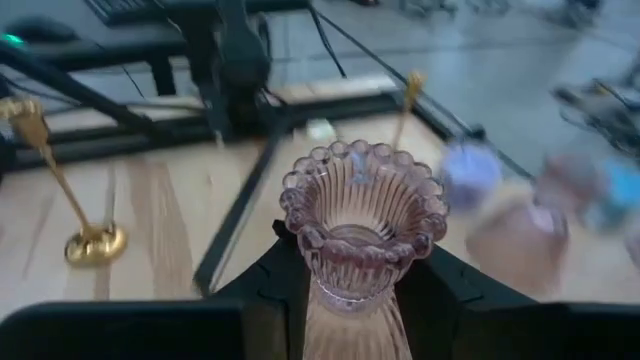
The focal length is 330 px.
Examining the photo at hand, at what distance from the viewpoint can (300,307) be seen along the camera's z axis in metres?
0.073

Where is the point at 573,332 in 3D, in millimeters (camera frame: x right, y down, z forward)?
(28, 17, 36)

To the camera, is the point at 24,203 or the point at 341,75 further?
the point at 341,75

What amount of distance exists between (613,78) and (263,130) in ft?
13.900

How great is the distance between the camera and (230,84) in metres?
0.525

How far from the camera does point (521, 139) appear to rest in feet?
7.677

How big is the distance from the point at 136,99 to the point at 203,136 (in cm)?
25.8

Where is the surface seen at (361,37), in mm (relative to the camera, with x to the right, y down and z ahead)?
(450, -1609, 3596)

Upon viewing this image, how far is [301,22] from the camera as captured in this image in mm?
3774

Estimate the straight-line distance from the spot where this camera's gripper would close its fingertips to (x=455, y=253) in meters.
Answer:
0.179

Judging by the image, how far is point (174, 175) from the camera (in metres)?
0.508

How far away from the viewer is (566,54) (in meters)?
3.759

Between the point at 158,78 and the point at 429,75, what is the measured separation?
108.91 inches

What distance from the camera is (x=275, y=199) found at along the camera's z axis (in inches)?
11.41

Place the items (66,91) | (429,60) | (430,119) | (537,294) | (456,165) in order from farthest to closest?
(429,60), (430,119), (66,91), (456,165), (537,294)

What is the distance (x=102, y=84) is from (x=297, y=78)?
213.4cm

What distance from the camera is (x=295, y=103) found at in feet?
2.222

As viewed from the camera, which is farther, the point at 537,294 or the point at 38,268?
the point at 38,268

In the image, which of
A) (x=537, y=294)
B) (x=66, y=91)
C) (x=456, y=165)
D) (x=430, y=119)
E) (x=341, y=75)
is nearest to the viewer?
(x=537, y=294)

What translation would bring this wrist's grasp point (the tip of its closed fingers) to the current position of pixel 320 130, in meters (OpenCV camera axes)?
(-0.012, -0.116, 0.508)

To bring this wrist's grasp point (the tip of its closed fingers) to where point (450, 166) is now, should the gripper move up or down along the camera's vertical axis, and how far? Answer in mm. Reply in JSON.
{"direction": "up", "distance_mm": 32}

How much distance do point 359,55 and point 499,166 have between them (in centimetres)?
318.8

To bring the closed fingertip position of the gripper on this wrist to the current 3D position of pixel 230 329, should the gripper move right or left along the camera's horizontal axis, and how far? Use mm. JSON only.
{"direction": "left", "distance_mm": 20}

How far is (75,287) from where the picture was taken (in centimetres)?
36.2

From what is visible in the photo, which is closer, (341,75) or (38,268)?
(38,268)

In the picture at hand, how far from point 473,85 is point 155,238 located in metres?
3.170

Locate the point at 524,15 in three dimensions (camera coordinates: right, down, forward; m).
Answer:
(3.036, -2.482, 4.781)
